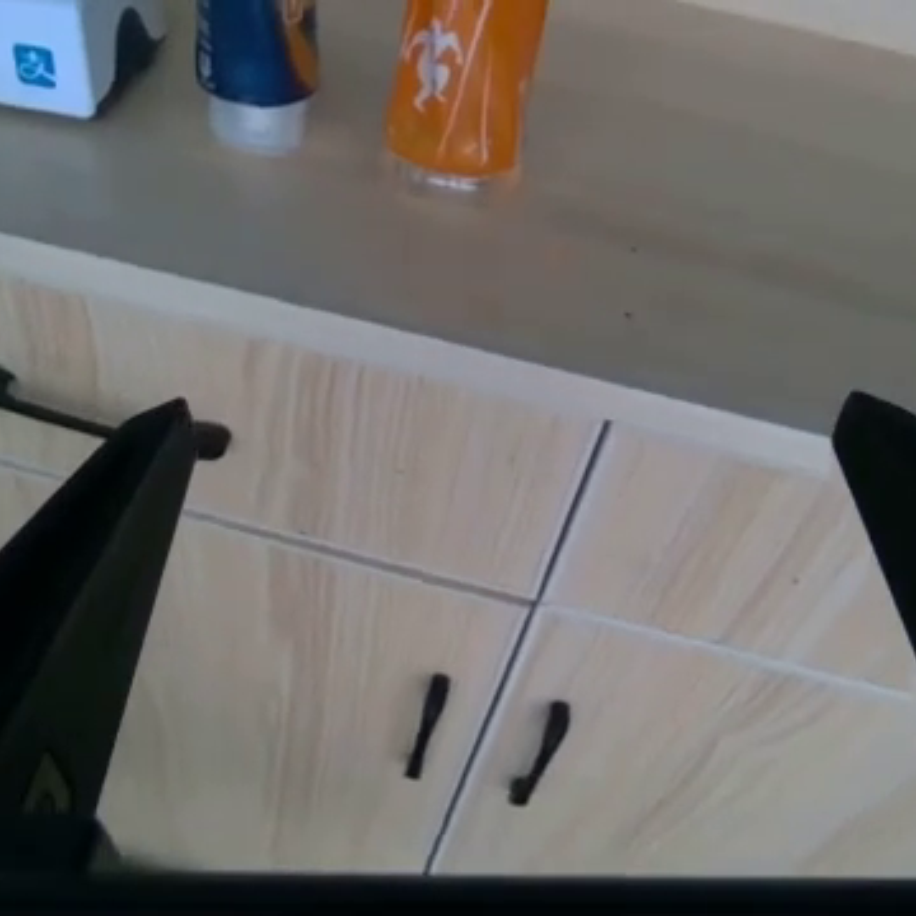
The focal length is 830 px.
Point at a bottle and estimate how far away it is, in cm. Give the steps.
Location: (268, 85)
Edge pixels: (199, 77), (319, 77)
Span in the image = 319 - 199 = 120 px
True span: about 5.3 cm
Distance = focal length * true span / span in the image = 830 * 5.3 / 120 = 36.7 cm
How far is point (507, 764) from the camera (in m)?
0.589
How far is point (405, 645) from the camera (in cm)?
48.7
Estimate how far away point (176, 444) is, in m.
0.110
